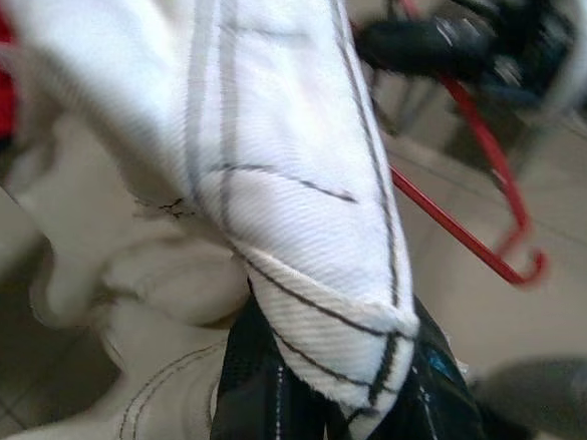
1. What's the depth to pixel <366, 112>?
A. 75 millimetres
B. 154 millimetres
A
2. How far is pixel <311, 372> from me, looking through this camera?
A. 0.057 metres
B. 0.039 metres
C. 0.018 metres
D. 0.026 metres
A
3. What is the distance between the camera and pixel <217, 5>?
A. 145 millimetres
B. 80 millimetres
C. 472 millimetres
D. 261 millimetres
B
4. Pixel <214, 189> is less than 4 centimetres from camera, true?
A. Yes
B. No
B
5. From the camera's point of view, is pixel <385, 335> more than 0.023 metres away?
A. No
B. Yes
B
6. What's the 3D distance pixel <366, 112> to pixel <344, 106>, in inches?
0.2 inches
